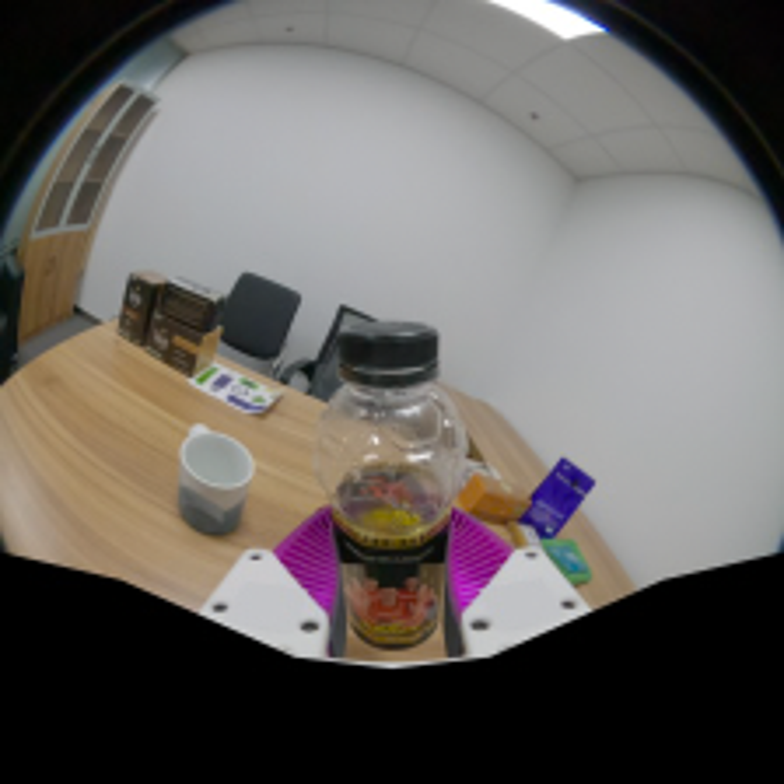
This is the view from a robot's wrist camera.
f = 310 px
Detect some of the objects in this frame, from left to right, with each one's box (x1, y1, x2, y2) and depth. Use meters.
1. black and brown box: [147, 308, 224, 378], 0.510 m
2. black and brown box: [158, 276, 224, 332], 0.474 m
3. white and gray mug: [178, 424, 256, 536], 0.332 m
4. white green packet: [189, 364, 284, 413], 0.583 m
5. black office chair: [220, 273, 301, 374], 1.409 m
6. black office chair: [280, 304, 378, 402], 1.298 m
7. orange package: [458, 472, 532, 522], 0.585 m
8. purple package: [518, 458, 595, 539], 0.637 m
9. green package: [542, 539, 592, 584], 0.546 m

